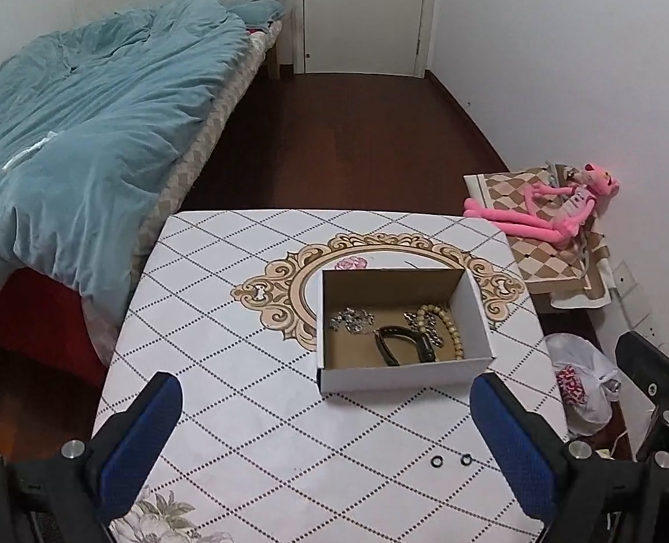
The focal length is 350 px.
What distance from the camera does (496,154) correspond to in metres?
1.46

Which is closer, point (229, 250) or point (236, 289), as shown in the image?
point (236, 289)

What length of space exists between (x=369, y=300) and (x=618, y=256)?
81.2cm

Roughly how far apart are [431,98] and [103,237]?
84.95 inches

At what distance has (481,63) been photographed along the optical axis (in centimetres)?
143.6

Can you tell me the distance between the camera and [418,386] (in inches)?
14.61

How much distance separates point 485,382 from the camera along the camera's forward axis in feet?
0.34

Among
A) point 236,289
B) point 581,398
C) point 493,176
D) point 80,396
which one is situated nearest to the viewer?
point 236,289

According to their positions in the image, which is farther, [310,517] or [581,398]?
[581,398]

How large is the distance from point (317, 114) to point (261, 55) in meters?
0.53

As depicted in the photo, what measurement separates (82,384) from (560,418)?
108.7 cm

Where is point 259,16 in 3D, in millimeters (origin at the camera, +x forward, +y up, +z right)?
(1444, 1327, -380)

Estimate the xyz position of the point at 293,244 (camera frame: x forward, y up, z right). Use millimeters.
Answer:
(518, 40, -61)

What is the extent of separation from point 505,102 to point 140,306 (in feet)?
5.14

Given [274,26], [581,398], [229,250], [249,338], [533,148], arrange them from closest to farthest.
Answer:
[249,338] → [229,250] → [581,398] → [533,148] → [274,26]

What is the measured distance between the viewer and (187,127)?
64.2 cm

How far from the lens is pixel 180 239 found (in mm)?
519

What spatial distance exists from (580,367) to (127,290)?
37.73 inches

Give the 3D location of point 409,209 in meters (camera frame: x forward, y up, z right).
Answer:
(1.283, 0.232, 0.280)

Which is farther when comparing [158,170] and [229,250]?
[158,170]

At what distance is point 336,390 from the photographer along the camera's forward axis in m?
0.36

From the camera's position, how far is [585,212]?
0.76 meters

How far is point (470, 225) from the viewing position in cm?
56.2
